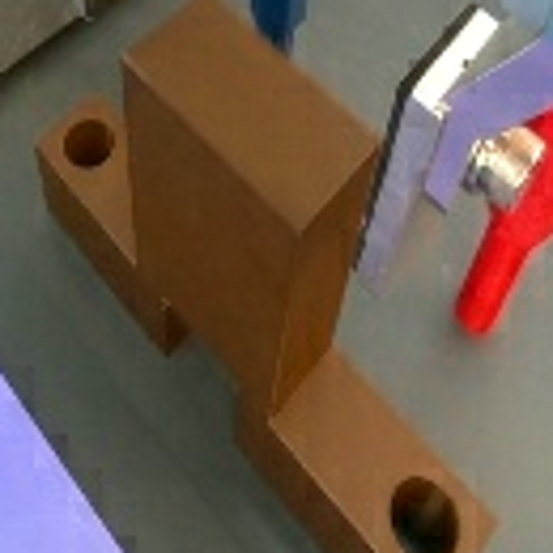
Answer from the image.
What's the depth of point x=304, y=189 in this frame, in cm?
It's 15.0cm away.

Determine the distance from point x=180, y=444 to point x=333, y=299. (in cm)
7.1cm or so.

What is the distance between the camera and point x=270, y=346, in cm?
It's 17.8cm away.

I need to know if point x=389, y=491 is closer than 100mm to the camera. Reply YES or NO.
NO

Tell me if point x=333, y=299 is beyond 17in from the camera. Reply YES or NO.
NO

